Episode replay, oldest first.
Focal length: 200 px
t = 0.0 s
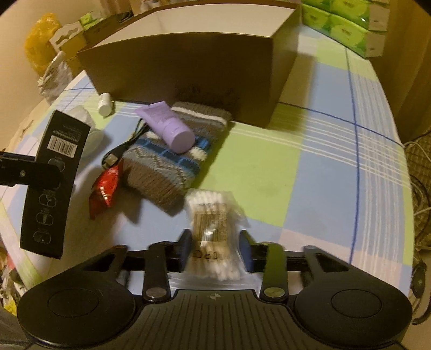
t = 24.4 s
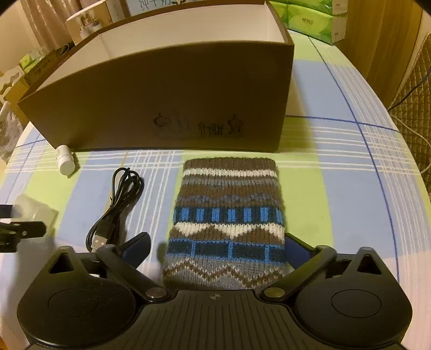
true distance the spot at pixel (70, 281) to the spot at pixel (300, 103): 279 millimeters
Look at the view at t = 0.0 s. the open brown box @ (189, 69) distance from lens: 198 millimeters
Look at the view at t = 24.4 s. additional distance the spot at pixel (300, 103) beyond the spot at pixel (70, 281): 179 millimeters
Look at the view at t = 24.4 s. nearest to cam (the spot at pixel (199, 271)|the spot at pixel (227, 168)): The spot at pixel (199, 271)
